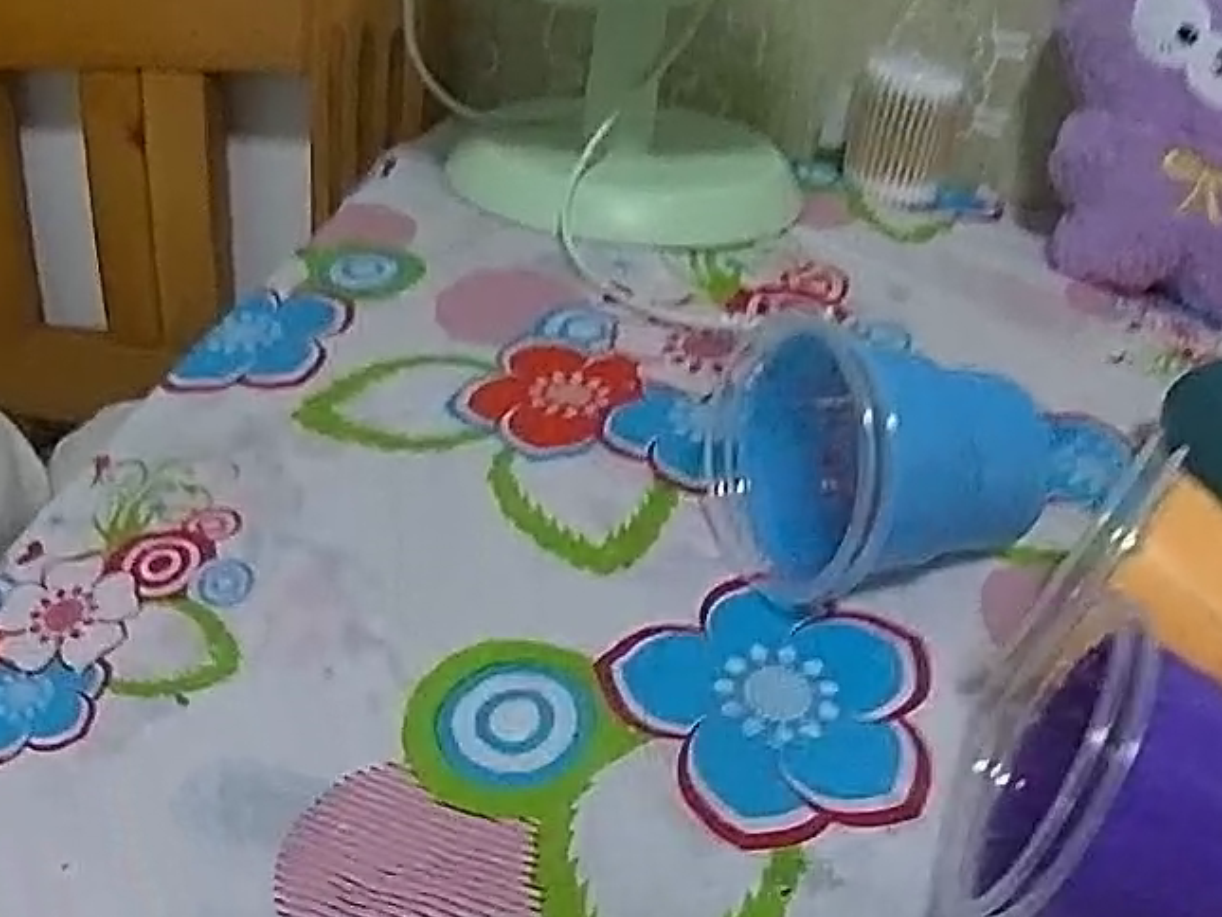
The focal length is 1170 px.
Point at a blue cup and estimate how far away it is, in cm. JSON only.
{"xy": [862, 461], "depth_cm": 29.5}
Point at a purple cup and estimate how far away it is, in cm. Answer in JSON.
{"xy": [1137, 821], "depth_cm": 20.3}
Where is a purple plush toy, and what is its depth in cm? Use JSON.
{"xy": [1190, 50], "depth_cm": 47.5}
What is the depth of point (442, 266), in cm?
45.7
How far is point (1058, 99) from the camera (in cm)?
57.6
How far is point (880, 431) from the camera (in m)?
0.285
